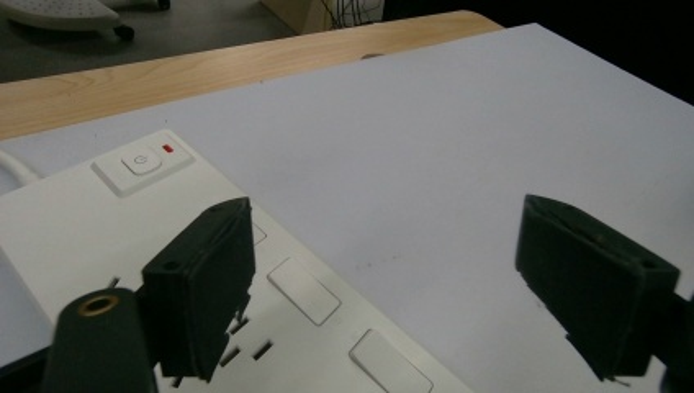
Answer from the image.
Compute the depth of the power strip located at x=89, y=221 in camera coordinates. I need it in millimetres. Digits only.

147

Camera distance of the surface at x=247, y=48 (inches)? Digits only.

13.8

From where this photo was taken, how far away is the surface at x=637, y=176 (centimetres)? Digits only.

27.5

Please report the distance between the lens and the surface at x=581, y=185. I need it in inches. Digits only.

10.1

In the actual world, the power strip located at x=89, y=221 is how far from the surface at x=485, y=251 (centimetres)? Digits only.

19.6

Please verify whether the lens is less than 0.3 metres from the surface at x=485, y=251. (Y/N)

Y.

